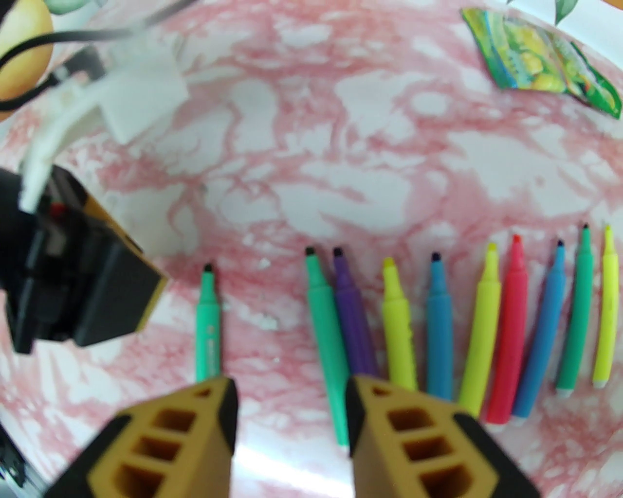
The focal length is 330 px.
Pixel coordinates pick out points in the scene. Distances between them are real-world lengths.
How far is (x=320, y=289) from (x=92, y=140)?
0.276 m

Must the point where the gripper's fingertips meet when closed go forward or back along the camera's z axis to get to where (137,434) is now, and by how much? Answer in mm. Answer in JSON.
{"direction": "back", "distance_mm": 35}

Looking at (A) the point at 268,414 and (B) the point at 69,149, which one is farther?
(B) the point at 69,149

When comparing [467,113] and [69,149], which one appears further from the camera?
[69,149]

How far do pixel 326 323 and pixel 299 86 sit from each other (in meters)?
0.180

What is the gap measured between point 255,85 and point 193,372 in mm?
224

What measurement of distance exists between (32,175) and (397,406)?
151mm

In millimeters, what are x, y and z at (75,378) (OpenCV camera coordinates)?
(-180, 119, 202)

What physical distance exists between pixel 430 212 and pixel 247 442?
183mm

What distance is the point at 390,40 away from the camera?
0.242 meters

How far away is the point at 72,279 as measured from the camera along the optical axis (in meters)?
0.110

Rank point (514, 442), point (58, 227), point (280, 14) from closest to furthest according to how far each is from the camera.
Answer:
1. point (58, 227)
2. point (514, 442)
3. point (280, 14)

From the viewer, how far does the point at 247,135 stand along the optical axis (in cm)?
23.4

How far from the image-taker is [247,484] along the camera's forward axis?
0.158m

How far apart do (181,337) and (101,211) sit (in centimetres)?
9.5

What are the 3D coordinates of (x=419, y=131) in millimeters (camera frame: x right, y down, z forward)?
(90, -73, 208)

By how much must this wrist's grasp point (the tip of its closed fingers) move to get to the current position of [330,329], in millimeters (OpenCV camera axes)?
(19, 2, 81)

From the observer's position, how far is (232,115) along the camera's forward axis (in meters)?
0.244

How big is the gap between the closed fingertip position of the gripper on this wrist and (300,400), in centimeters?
9.4

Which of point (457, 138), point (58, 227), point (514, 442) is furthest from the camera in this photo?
point (457, 138)

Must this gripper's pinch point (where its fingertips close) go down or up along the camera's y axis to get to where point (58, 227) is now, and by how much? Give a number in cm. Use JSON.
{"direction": "up", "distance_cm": 5.2}

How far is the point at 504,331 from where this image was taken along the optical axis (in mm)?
149

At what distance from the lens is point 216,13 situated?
0.308 meters

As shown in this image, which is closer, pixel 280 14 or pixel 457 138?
pixel 457 138

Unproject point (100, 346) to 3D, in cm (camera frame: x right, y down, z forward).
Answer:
(-14.7, 8.6, 20.6)

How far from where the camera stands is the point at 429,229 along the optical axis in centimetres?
18.7

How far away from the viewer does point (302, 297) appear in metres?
0.190
